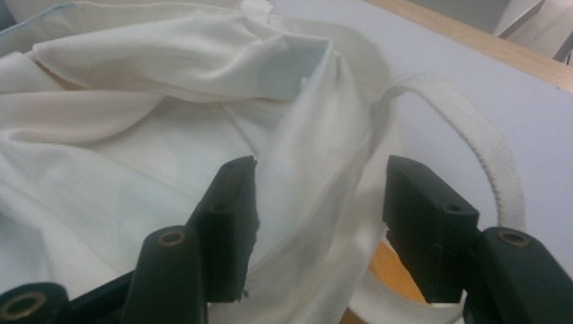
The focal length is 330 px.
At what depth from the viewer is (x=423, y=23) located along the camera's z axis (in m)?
0.449

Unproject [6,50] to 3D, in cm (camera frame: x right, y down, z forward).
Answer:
(-17.2, -6.9, 20.2)

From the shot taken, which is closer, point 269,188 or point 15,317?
point 15,317

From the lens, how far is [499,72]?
0.342 meters

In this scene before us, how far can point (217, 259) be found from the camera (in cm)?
7.4

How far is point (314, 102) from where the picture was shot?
0.168 meters

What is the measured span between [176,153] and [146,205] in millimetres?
56

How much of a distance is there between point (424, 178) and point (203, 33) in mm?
182

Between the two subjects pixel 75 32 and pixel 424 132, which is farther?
pixel 424 132

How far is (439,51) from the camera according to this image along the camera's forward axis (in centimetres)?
36.7

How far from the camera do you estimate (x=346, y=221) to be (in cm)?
10.9

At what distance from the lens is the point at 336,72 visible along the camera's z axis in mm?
189

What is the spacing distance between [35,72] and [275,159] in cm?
17.6

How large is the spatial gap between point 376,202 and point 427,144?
0.597ft

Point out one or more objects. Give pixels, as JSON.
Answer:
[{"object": "bag", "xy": [126, 157]}]

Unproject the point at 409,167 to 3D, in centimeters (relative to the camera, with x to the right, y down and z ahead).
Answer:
(3.4, 0.2, 8.9)

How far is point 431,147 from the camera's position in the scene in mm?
266
